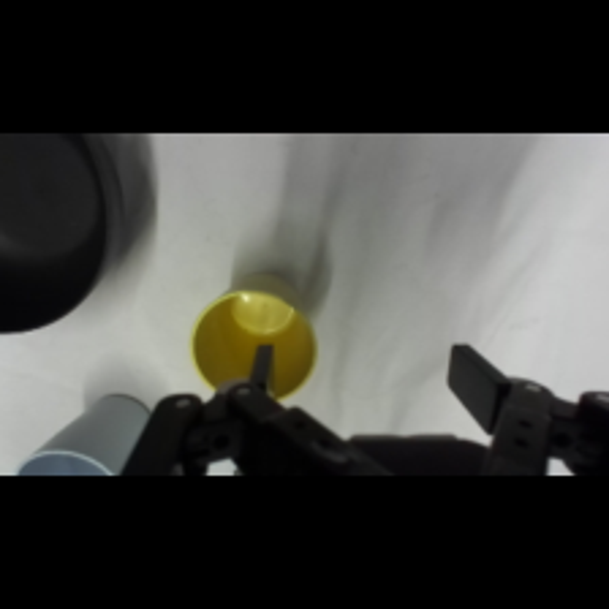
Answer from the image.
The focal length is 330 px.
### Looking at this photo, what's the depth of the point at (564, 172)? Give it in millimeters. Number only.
245

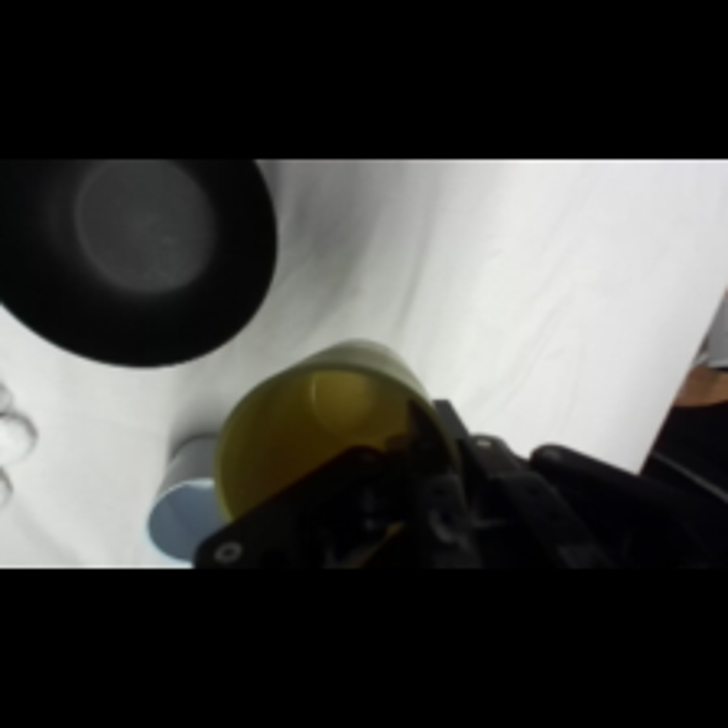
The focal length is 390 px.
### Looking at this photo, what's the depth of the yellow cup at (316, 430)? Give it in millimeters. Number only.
195

